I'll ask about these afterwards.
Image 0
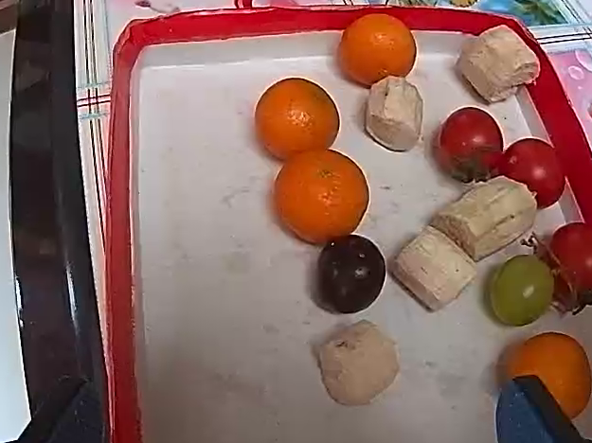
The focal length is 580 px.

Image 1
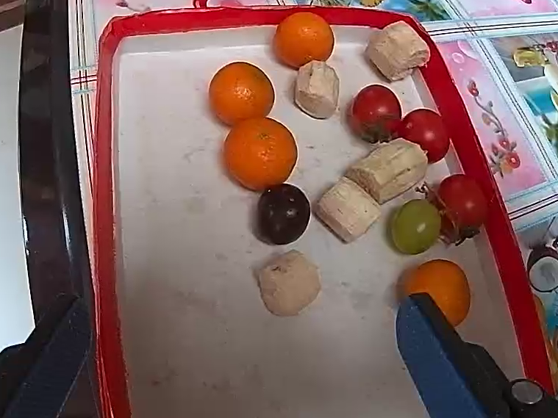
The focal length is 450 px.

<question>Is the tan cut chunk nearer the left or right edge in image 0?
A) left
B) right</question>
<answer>B)</answer>
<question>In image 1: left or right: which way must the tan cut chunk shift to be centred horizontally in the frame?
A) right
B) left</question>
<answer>B)</answer>
